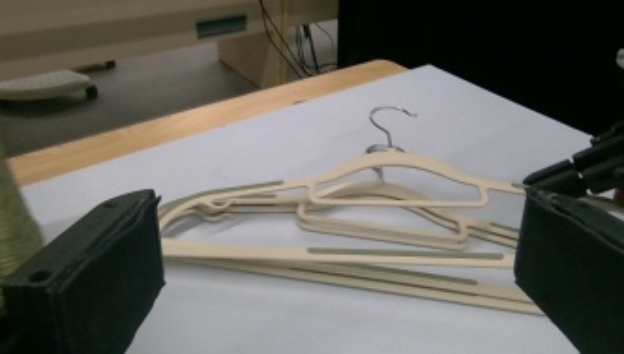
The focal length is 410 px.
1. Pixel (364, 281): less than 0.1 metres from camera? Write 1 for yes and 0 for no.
0
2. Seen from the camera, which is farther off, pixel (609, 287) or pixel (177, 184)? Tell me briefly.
Pixel (177, 184), it's more distant.
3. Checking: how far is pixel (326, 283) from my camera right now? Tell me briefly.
Its depth is about 0.323 metres.
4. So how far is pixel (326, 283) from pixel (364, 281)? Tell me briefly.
Best guess: 0.030 metres.
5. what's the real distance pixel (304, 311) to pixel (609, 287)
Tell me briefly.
Roughly 0.249 metres.
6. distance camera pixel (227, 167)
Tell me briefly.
0.438 metres from the camera.
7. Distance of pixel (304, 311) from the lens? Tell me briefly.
The camera is 0.301 metres from pixel (304, 311).
